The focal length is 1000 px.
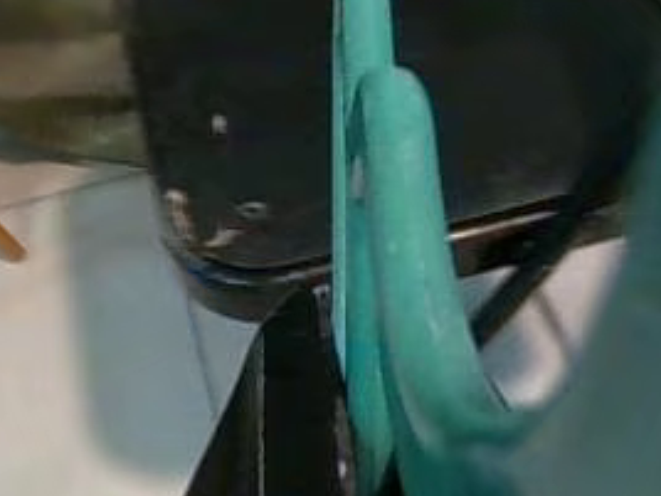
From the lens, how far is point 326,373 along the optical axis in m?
0.087

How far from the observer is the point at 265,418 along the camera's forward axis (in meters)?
0.085

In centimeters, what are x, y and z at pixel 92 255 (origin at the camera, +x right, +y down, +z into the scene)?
(-25.7, 0.7, 106.6)

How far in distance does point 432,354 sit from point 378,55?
54 millimetres

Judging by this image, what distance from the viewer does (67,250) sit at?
3.500ft

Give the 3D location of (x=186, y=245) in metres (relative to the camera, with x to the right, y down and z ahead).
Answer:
(-0.091, -0.002, 0.622)

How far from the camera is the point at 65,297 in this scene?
1.030 m

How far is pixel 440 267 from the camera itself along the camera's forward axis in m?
0.090

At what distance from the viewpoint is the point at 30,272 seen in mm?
1042

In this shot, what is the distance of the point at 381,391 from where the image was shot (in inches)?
3.53

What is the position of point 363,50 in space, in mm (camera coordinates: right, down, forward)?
(4, -26, 128)

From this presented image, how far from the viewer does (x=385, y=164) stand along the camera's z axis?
100 millimetres

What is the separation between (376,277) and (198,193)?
570mm

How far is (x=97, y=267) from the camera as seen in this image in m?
1.058
